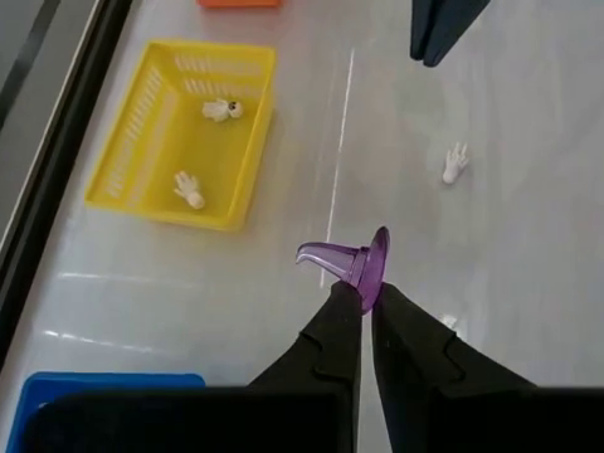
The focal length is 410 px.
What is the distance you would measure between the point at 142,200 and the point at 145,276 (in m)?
0.062

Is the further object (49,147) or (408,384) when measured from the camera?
(49,147)

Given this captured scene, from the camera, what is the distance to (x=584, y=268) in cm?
28.4

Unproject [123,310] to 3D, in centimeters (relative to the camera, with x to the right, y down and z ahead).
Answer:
(-13.8, 6.5, 32.5)

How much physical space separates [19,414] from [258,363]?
14.4 centimetres

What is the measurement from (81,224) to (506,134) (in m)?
0.368

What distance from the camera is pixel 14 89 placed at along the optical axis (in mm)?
1590

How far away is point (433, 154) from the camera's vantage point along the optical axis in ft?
1.097

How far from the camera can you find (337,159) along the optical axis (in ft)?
1.134

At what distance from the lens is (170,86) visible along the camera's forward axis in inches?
14.53

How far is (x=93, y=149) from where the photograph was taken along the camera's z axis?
0.385m

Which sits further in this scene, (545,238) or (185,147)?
(185,147)

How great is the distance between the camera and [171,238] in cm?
34.2

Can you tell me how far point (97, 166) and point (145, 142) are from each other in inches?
2.06

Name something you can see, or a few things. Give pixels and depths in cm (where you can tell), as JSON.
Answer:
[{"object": "yellow basket", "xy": [139, 139], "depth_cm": 33.9}, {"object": "small purple witch hat", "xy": [351, 262]}]

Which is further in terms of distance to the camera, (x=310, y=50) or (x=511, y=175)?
(x=310, y=50)

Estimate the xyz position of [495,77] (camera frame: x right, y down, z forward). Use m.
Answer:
(0.172, -0.133, 0.353)

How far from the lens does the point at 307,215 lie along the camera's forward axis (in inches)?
13.05
